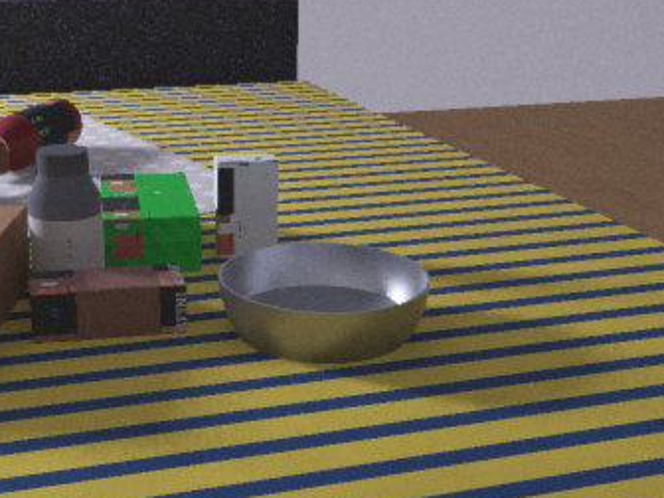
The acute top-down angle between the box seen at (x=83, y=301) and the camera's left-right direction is 16 deg.
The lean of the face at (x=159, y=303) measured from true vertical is 0 deg.
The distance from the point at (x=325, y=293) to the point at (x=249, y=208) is 102mm.
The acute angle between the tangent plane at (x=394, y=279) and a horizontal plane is 75 deg.
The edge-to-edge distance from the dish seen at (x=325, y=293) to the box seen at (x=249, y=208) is 69mm.
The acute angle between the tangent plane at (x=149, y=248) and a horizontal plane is 90 deg.
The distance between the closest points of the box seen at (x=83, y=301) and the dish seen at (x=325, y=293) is 18mm.
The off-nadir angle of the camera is 72 deg.
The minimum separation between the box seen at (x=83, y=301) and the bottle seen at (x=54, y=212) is 12mm.
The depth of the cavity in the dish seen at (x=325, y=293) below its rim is 25mm.
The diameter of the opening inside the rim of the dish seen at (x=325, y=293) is 115mm.
